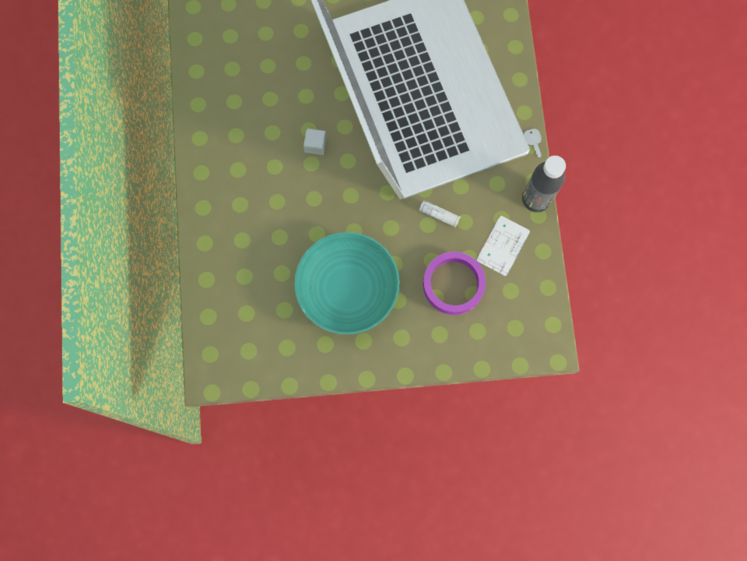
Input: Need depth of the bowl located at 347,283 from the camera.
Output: around 1.46 m
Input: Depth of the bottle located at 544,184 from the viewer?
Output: around 1.38 m
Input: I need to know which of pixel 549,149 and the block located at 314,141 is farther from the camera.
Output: pixel 549,149
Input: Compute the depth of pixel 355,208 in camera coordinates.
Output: around 1.49 m
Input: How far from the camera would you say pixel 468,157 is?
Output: around 1.50 m
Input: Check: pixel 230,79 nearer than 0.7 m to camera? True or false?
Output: false
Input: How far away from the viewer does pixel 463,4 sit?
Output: around 1.56 m
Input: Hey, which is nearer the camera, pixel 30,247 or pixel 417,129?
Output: pixel 417,129
